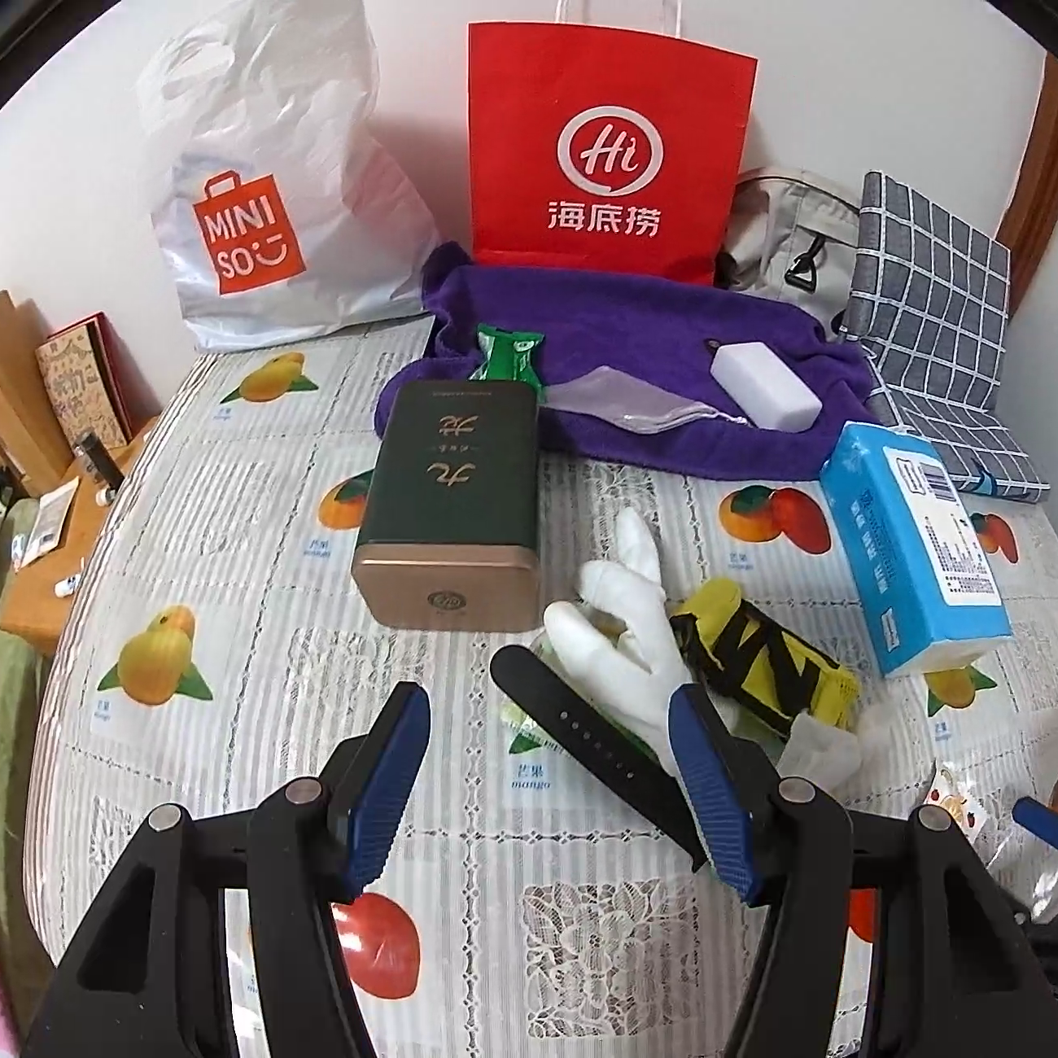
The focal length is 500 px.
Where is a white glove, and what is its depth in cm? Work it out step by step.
Position in the image: (631, 677)
Edge pixels: (562, 667), (673, 636)
Apparent size = √((673 - 562)² + (667 - 636)²) = 115 px
Physical size ≈ 4.7 cm
Depth = focal length · physical size / apparent size = 500 · 4.7 / 115 = 20.4 cm
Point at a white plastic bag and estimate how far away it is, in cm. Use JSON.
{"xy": [288, 222], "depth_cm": 25.7}
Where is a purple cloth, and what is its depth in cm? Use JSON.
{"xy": [636, 325], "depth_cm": 40.2}
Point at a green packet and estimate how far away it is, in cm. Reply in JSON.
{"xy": [509, 351], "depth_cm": 34.9}
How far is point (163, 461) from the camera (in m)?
0.297
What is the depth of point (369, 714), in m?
0.220
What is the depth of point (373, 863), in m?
0.071
